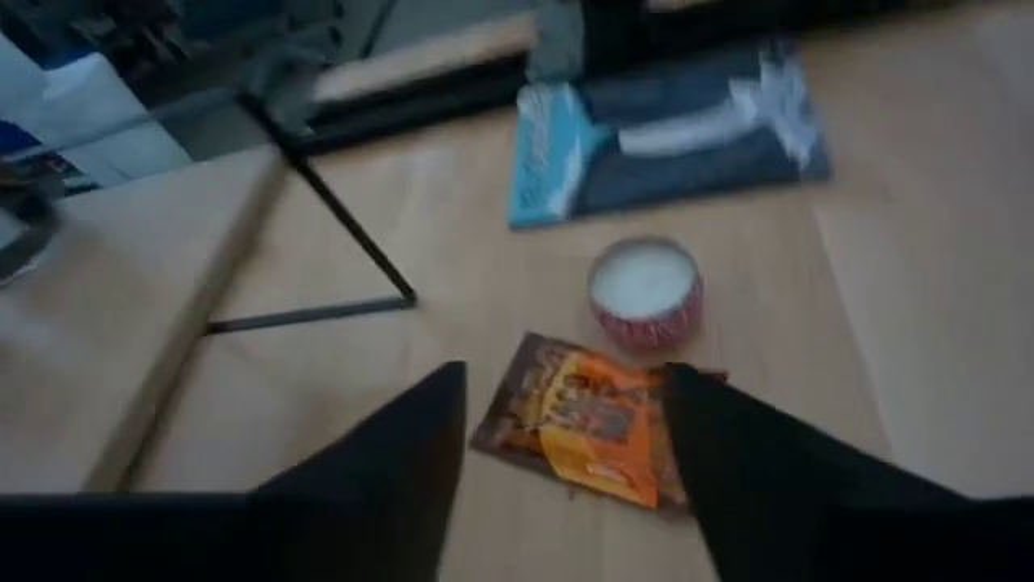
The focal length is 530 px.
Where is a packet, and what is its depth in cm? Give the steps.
Pixel: (590, 424)
Endpoints: (575, 483), (616, 360)
Apparent size = √((616 - 575)² + (483 - 360)²) = 130 px
Real size ≈ 6.7 cm
Depth = focal length · real size / apparent size = 530 · 6.7 / 130 = 27.3 cm
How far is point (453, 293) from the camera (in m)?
0.373
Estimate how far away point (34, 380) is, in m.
0.219
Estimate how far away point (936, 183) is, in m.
0.300
